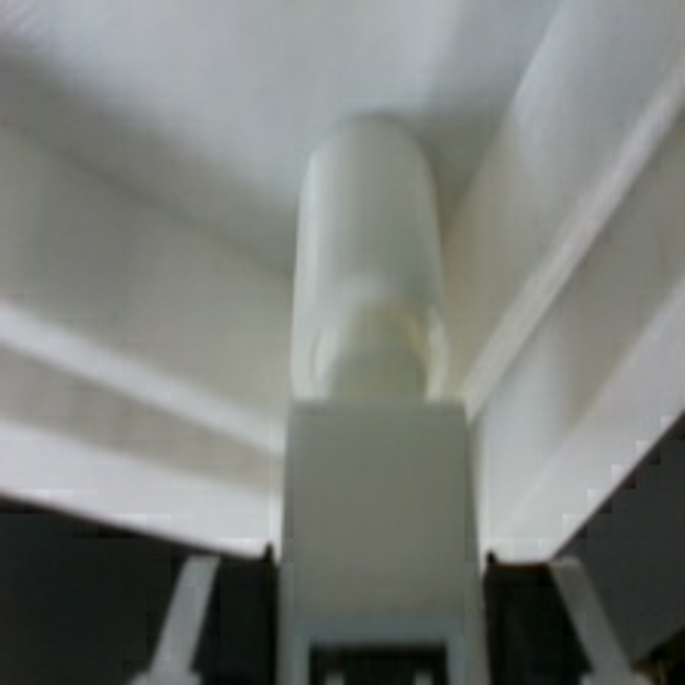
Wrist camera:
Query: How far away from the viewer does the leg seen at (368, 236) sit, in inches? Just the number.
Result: 3.6
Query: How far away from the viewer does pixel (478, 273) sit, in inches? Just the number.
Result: 4.1
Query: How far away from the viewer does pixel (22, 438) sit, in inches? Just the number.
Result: 4.5
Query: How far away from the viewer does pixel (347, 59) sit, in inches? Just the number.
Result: 3.9
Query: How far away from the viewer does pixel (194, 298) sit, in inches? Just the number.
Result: 4.4
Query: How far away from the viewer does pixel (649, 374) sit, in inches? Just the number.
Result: 4.0
